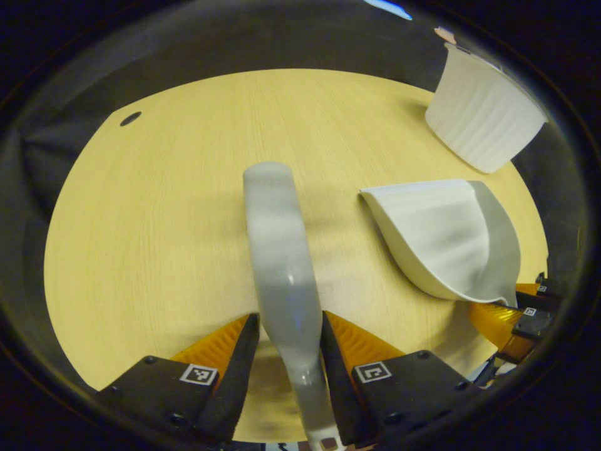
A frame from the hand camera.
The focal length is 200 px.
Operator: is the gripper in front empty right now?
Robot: No, it's holding a long pale grey handle-like object.
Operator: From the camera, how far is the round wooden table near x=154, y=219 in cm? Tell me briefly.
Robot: About 17.0 cm from the camera.
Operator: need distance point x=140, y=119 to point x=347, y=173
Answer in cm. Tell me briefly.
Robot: I get 39.9 cm.
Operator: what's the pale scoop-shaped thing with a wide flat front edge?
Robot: a dustpan
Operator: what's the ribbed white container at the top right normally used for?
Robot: holding trash or other items
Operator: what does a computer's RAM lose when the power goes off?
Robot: the data stored in it
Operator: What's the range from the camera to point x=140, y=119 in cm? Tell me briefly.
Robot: Maybe 24.2 cm.
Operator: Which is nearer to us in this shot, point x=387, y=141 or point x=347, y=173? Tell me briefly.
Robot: It's point x=347, y=173.
